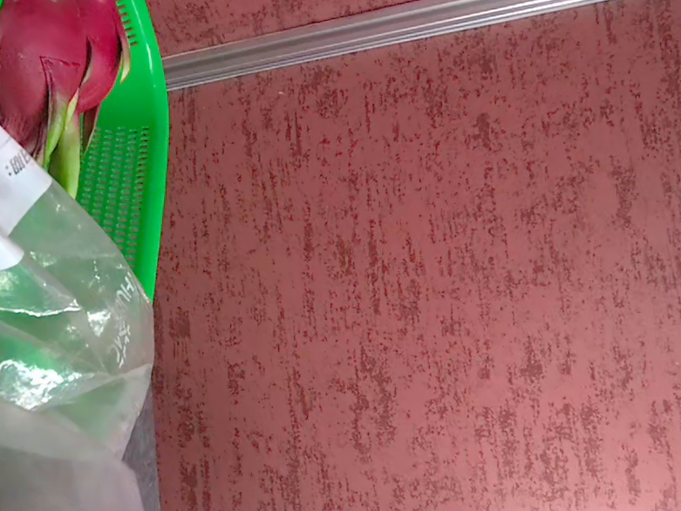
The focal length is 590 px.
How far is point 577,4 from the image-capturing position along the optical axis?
85.2cm

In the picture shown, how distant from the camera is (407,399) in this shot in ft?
2.624

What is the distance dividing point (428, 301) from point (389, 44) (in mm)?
319

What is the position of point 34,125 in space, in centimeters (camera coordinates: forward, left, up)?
(36.9, 20.6, 8.5)

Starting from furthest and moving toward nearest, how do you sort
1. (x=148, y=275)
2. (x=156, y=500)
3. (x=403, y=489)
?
(x=403, y=489), (x=156, y=500), (x=148, y=275)

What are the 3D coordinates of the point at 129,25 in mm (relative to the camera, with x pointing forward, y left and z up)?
(535, 197, 202)

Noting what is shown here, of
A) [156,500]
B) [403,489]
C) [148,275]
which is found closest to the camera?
[148,275]

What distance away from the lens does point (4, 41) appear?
33.6 centimetres

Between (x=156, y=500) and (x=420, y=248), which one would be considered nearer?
(x=156, y=500)

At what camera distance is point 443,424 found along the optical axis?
0.797m

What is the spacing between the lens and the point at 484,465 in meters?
0.792

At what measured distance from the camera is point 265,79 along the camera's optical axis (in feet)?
2.776

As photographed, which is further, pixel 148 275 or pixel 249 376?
pixel 249 376

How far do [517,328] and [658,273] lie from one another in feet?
0.520

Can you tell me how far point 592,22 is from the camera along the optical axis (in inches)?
33.53

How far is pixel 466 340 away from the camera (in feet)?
2.652

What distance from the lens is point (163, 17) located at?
0.712m

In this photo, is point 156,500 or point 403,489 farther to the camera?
point 403,489

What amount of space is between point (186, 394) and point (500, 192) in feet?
1.556

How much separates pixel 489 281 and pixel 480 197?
0.099m

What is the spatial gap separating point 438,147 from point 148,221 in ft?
1.458

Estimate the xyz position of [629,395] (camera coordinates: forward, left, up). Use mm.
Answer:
(804, -320, -159)

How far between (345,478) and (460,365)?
0.650 ft
